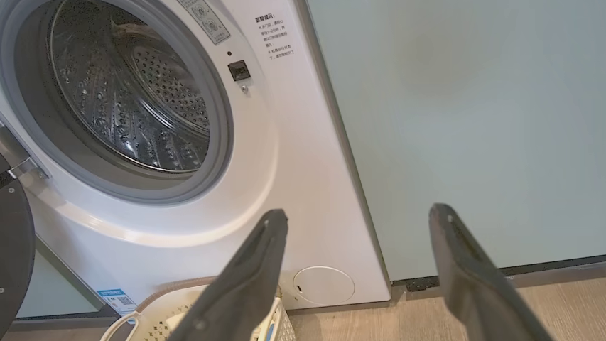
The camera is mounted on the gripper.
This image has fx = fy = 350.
Question: What is the distance between the camera and the spot at pixel (558,318)?
Answer: 49.0 cm

Question: What is the distance between the camera and the spot at pixel (517,45)?
Answer: 33.1 cm

Question: What is the distance between the camera and the spot at pixel (363,290)?
Answer: 59.0 cm

Question: What is the distance between the camera and the spot at pixel (366,77)?
Answer: 38.2 cm

Question: What is the distance between the camera and the spot at pixel (123,160)?
Answer: 62.2 cm

Question: What is the distance between the camera and the spot at pixel (159,218)?
Answer: 60.2 cm

Question: The spot at pixel (575,222) is how far from the camera?
Answer: 43.7 cm

Question: Measure how far the spot at pixel (558,318) and the spot at pixel (123,160) are from each other.
Answer: 76.7 cm

